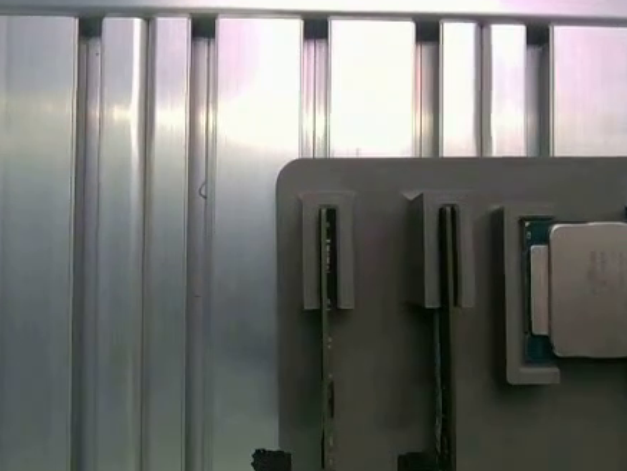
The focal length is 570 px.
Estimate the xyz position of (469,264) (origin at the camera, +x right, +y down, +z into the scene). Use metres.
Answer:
(0.046, 0.009, 0.167)

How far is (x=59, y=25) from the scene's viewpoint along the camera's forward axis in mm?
201

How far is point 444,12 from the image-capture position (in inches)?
8.04

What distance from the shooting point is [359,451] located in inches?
7.29

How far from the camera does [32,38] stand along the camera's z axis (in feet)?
0.659

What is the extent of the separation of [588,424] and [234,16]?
187 mm

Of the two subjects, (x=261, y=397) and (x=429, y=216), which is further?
(x=261, y=397)

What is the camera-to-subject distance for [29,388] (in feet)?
0.635

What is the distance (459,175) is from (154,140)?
0.107 m

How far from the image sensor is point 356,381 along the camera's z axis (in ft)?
0.613

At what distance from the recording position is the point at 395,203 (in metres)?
0.192

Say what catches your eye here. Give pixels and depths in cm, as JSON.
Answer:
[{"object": "square silver chip", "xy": [606, 286], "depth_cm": 17.7}]

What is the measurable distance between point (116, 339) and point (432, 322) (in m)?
0.108

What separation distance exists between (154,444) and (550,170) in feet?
0.546

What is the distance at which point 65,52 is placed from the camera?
201mm

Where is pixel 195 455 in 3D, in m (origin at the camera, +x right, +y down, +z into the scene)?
(-0.041, 0.076, 0.193)

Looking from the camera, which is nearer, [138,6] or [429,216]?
[429,216]
